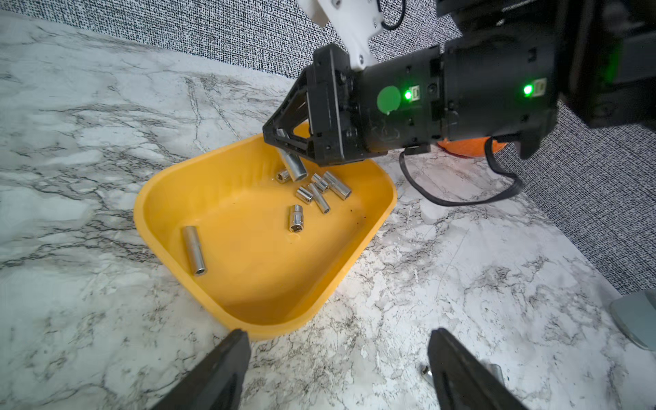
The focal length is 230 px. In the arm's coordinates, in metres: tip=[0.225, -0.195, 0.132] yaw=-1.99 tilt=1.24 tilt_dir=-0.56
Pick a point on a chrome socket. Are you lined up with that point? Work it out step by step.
Chrome socket: pixel (338, 187)
Where the gripper would land if lowered straight down: (278, 381)
Error right in the picture ≈ 0.044 m
Error up in the picture ≈ 0.201 m
Picture right, in the arm's axes = (cos(yaw), sin(yaw)) = (cos(-1.99), sin(-1.99)) = (-0.407, -0.913)
Picture up, in the arm's axes = (-sin(yaw), cos(yaw)) = (0.913, -0.407)
Move = error right * picture right + error up * picture up = 0.044 * (-0.407, -0.913) + 0.201 * (0.913, -0.407) = (0.166, -0.122) m
New position = tip + move = (0.225, -0.195) + (0.166, -0.122) = (0.391, -0.317) m
Length of the move = sqrt(0.166^2 + (-0.122)^2) = 0.206 m
Lined up (within 0.02 m)? 0.206 >= 0.02, so no
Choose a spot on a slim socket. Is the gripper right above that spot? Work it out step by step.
Slim socket: pixel (324, 207)
Where the gripper would land if lowered straight down: (278, 381)
Error right in the picture ≈ 0.028 m
Error up in the picture ≈ 0.166 m
Picture right, in the arm's axes = (cos(yaw), sin(yaw)) = (cos(-1.99), sin(-1.99)) = (-0.407, -0.913)
Picture up, in the arm's axes = (-sin(yaw), cos(yaw)) = (0.913, -0.407)
Move = error right * picture right + error up * picture up = 0.028 * (-0.407, -0.913) + 0.166 * (0.913, -0.407) = (0.140, -0.093) m
New position = tip + move = (0.225, -0.195) + (0.140, -0.093) = (0.365, -0.288) m
Length of the move = sqrt(0.140^2 + (-0.093)^2) = 0.168 m
Lined up (within 0.02 m)? 0.168 >= 0.02, so no
